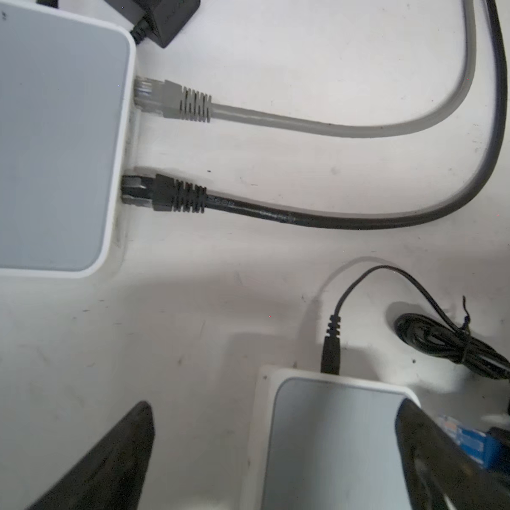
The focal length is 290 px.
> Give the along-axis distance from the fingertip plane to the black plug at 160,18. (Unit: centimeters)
11.5 centimeters
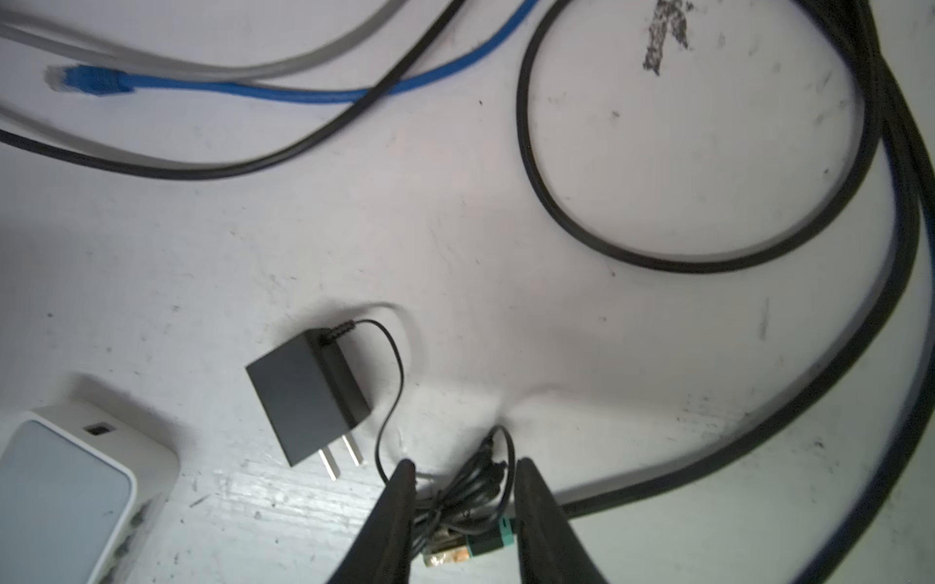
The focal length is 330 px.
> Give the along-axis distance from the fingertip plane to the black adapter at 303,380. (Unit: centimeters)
5.4 centimeters
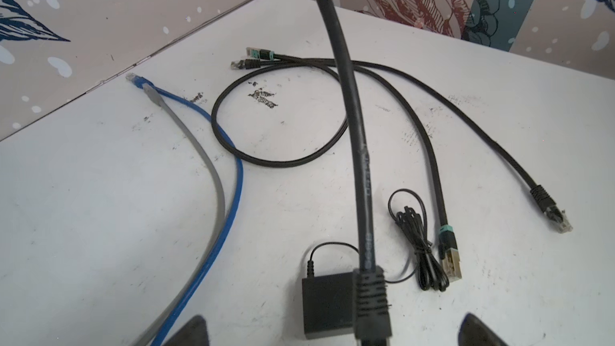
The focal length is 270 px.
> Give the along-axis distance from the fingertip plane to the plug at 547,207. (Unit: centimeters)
14.4 centimeters
